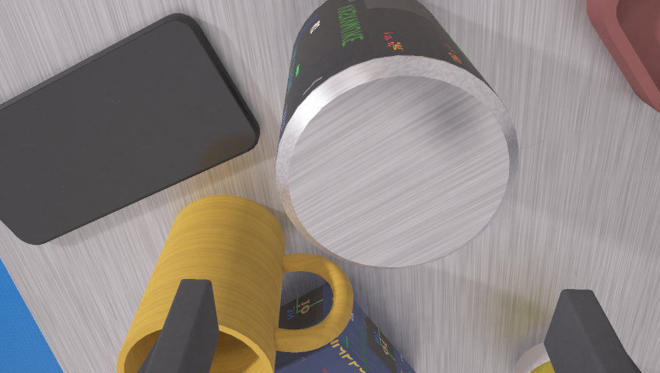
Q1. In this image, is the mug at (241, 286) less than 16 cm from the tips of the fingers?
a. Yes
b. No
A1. a.

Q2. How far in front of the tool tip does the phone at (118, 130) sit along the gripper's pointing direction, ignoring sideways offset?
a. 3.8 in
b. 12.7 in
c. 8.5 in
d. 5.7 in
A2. d.

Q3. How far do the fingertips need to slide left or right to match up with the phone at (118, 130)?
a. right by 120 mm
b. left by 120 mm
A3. b.

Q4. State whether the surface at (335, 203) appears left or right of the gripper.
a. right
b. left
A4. b.

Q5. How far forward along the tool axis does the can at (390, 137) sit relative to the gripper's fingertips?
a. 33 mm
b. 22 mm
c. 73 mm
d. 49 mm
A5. d.

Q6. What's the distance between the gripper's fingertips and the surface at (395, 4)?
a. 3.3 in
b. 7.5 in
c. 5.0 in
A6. c.

